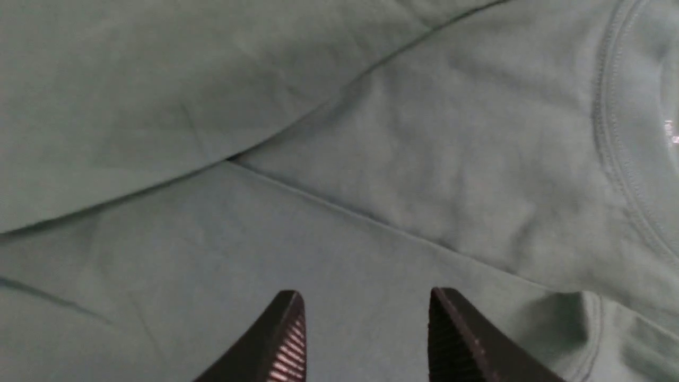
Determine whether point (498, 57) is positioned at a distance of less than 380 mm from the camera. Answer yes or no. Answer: Yes.
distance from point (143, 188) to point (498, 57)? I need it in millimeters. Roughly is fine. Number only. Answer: 185
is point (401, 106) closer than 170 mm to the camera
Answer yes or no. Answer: No.
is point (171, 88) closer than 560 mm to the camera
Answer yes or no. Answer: Yes.
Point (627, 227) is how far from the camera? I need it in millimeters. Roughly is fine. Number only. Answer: 218
